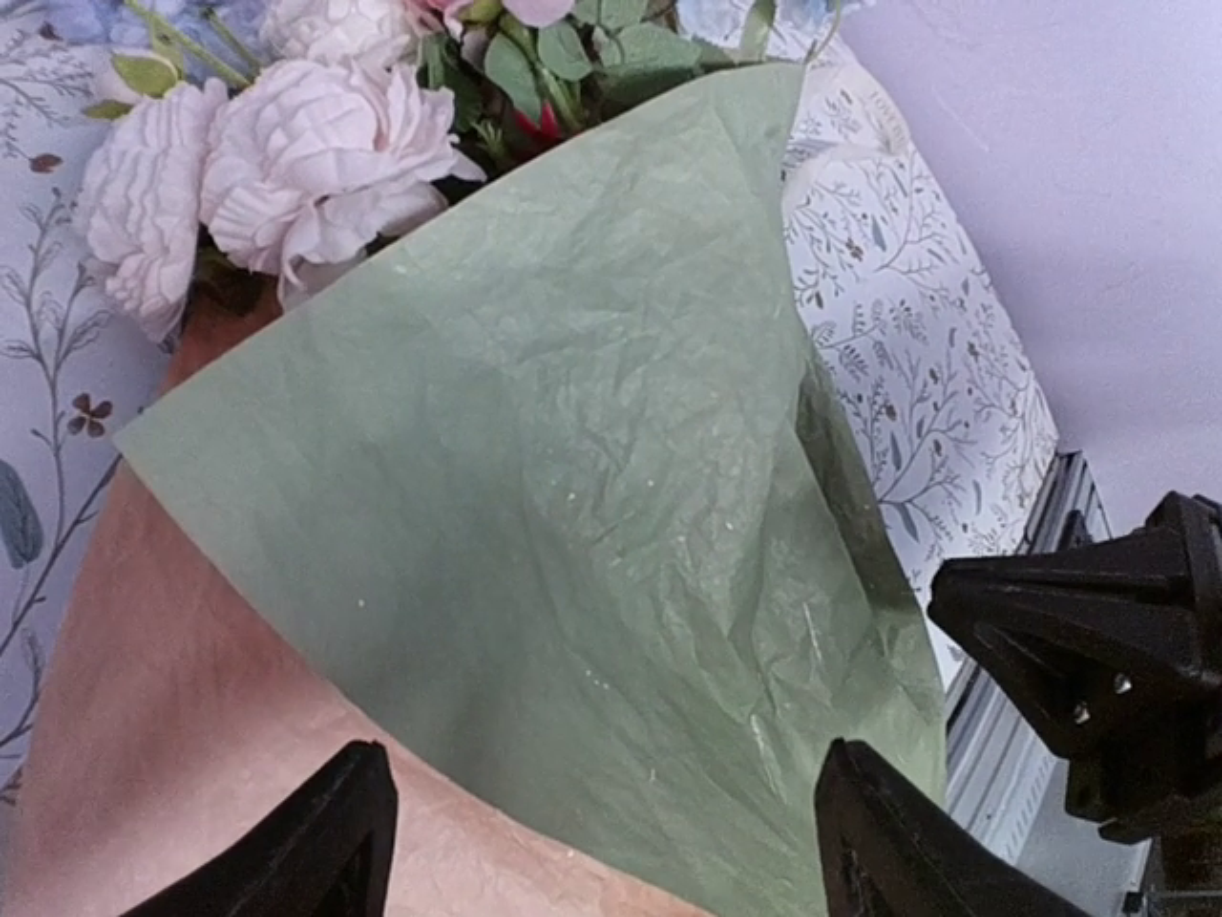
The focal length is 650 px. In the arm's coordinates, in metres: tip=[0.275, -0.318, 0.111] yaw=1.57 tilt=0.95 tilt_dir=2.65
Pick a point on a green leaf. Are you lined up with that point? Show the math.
Green leaf: at (506, 65)
Where the gripper would land if lowered vertically: (510, 756)
Gap right in the image ≈ -0.015 m
Gap up in the image ≈ 0.191 m
Image right, in the arm's axes = (cos(yaw), sin(yaw)) = (cos(1.57), sin(1.57)) = (0.001, 1.000)
Image up, in the arm's axes = (-sin(yaw), cos(yaw)) = (-1.000, 0.001)
Move = gap right × image right + gap up × image up = -0.015 × (0.001, 1.000) + 0.191 × (-1.000, 0.001) = (-0.191, -0.015) m
New position = tip + move = (0.275, -0.318) + (-0.191, -0.015) = (0.084, -0.333) m
Distance to move = √((-0.191)² + (-0.015)²) = 0.192 m
Lined up (within 0.02 m)? 0.192 ≥ 0.02, so no
